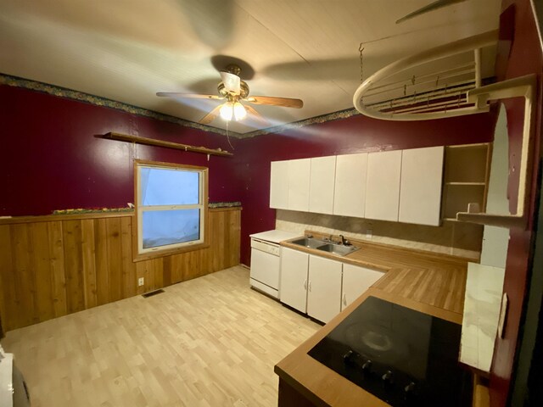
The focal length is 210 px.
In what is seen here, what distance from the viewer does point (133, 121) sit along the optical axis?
9.05 ft

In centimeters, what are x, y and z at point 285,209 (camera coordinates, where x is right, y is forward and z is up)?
(20, 307, -8)

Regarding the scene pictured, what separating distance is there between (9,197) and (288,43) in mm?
2914

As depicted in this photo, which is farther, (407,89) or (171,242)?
(171,242)

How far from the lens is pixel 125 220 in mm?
2752

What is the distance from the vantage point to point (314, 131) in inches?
118

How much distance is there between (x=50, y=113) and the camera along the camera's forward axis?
223 cm

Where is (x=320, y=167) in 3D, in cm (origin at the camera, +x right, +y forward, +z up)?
(61, 265, 45)

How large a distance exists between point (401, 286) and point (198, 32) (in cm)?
223

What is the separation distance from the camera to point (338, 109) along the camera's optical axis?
2.70 m

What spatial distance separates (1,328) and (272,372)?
102 inches

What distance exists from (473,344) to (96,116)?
3632 mm

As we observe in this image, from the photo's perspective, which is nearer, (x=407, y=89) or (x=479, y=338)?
(x=479, y=338)

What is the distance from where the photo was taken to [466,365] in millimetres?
742

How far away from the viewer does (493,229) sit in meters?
1.57

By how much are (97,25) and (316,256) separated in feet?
8.48

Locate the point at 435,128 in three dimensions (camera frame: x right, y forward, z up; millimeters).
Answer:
(1601, 2080, 732)

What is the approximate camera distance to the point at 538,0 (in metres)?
0.28

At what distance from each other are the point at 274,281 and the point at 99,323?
1983mm

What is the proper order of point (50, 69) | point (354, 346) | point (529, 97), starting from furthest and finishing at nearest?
1. point (50, 69)
2. point (354, 346)
3. point (529, 97)

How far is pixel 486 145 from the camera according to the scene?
1697 millimetres

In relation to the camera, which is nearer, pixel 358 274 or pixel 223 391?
pixel 223 391

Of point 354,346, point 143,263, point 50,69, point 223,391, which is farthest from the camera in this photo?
point 143,263
